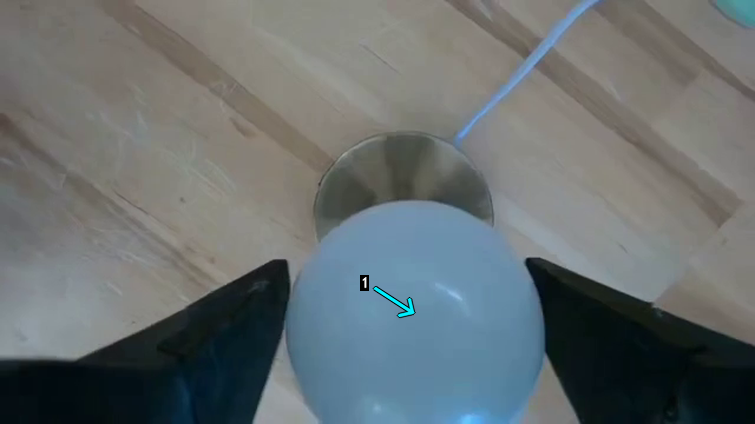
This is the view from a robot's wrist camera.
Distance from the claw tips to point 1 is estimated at 2.6 cm.
